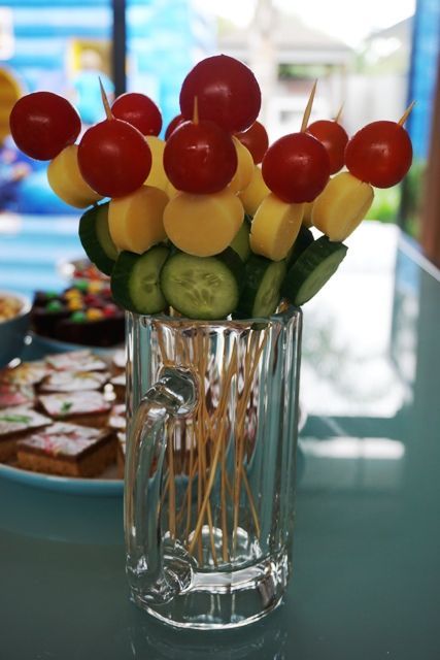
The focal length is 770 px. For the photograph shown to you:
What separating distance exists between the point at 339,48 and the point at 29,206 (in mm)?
4904

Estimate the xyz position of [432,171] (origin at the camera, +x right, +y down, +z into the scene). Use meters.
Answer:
(1.22, -0.91, 4.43)

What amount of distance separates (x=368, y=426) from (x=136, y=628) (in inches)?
17.1

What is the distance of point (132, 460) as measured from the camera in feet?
1.62

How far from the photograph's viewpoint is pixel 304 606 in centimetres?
57

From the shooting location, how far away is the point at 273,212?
0.47 m

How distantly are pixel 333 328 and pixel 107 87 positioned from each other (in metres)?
4.48

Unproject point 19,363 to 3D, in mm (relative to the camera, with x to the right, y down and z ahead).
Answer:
(-283, 47, 1090)

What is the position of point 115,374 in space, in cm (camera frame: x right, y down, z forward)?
(-13, 6, 96)

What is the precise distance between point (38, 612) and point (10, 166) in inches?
222

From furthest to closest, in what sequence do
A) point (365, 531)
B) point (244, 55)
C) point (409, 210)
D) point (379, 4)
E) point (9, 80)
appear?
1. point (244, 55)
2. point (379, 4)
3. point (409, 210)
4. point (9, 80)
5. point (365, 531)

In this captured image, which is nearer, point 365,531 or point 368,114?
point 365,531

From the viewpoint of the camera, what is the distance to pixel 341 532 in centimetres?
67

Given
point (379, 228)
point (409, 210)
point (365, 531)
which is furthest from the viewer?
point (409, 210)

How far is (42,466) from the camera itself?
0.73 meters

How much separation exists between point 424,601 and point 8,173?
5660 millimetres

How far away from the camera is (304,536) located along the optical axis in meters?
0.66

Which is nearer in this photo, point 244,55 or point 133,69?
point 133,69

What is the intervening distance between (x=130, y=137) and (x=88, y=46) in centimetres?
568

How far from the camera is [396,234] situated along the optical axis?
2244mm

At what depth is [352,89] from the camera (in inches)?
299

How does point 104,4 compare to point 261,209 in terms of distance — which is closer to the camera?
point 261,209

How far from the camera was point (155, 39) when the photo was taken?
554cm
